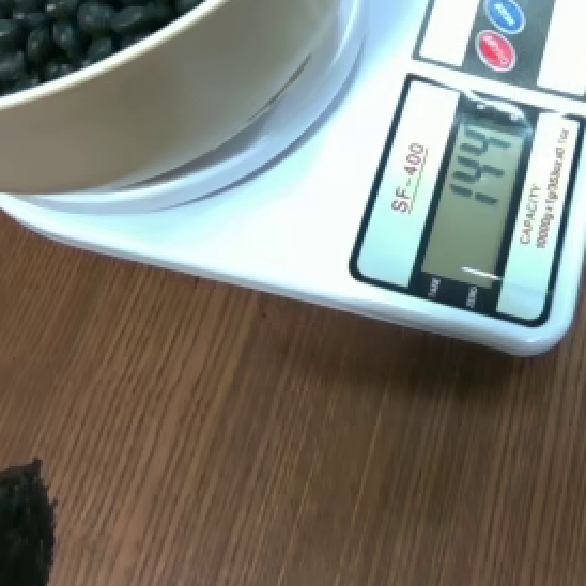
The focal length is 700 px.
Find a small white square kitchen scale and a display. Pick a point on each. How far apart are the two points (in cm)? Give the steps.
Small white square kitchen scale: at (392, 206), depth ~ 19.8 cm
Display: at (471, 206), depth ~ 19.8 cm
Offset across the image ~ 2.3 cm
Depth offset = 19.8 - 19.8 = 0.0 cm
Straight-line distance = sqrt(offset across the image**2 + depth offset**2) = sqrt(2.3**2 + 0.0**2) = 2.3 cm
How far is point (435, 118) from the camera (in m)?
0.208
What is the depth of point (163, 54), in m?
0.126
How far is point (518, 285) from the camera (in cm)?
19.1
